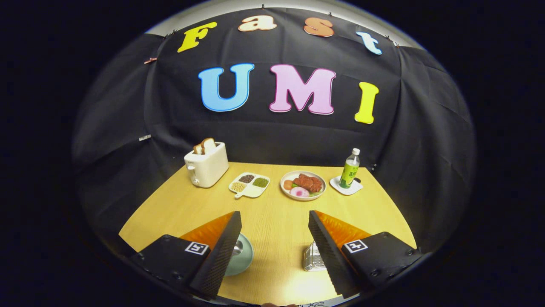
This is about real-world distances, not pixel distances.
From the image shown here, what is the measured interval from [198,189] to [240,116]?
0.48 meters

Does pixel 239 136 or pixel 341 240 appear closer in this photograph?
pixel 341 240

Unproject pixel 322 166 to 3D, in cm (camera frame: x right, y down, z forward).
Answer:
(29.5, 5.3, 85.7)

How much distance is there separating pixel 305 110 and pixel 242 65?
0.46 m

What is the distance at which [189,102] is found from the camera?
667 millimetres

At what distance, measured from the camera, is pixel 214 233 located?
9.2 cm

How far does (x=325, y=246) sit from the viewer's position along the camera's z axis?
0.273ft

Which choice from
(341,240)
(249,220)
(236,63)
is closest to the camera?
(341,240)

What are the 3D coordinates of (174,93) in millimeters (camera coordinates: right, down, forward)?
(-659, -491, 622)

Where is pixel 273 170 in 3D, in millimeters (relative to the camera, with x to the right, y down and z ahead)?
(-13, 69, 756)

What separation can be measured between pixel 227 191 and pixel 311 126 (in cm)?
57.8

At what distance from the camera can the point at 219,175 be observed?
2.078 ft

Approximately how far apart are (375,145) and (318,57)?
2.493 feet

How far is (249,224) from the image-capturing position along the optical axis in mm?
403

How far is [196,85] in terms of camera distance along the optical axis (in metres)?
0.61

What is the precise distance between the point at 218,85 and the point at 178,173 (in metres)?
0.62

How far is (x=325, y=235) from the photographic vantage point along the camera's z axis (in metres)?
0.09

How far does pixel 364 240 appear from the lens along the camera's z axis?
65 millimetres

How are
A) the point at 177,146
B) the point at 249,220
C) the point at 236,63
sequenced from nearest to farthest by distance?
1. the point at 249,220
2. the point at 236,63
3. the point at 177,146

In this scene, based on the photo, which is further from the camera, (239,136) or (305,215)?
(239,136)

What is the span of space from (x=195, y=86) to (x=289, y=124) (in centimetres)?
63.1

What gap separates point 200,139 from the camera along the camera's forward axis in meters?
0.79

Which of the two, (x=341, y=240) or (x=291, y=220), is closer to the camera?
(x=341, y=240)
